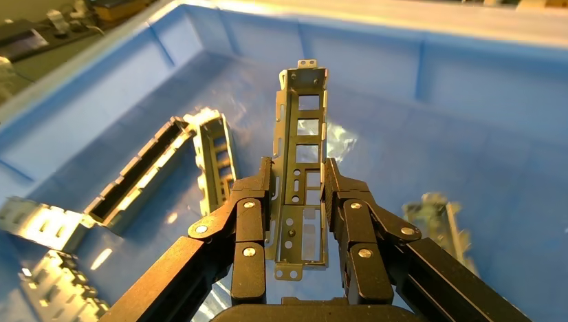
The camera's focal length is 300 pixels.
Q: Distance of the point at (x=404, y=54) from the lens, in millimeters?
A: 281 millimeters
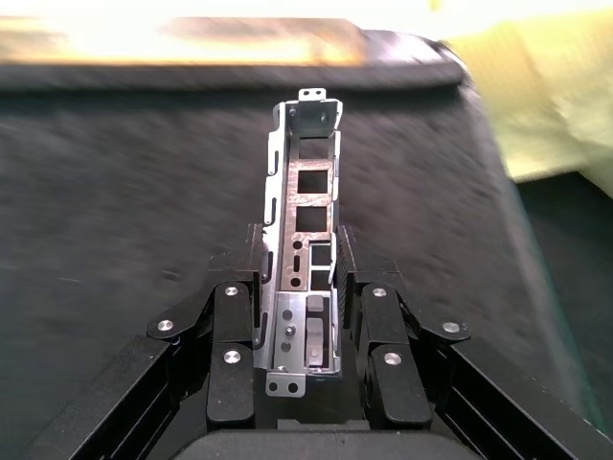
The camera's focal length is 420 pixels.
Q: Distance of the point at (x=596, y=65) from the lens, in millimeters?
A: 319 millimeters
